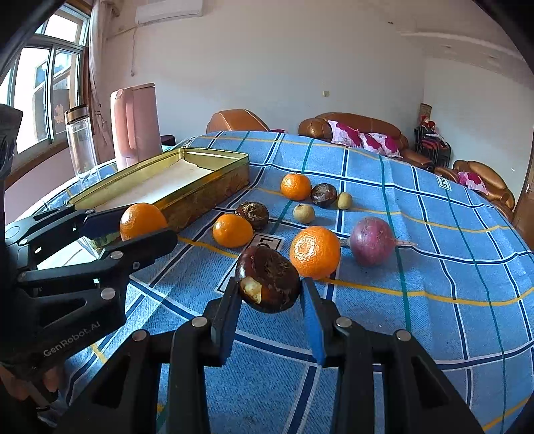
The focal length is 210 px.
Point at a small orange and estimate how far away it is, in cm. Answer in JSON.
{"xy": [316, 249], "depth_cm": 16.8}
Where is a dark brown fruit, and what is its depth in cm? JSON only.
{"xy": [269, 280], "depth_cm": 10.6}
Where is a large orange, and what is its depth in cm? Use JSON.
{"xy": [142, 219], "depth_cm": 11.7}
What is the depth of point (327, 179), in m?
0.356
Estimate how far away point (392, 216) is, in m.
0.275
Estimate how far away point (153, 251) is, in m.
0.110
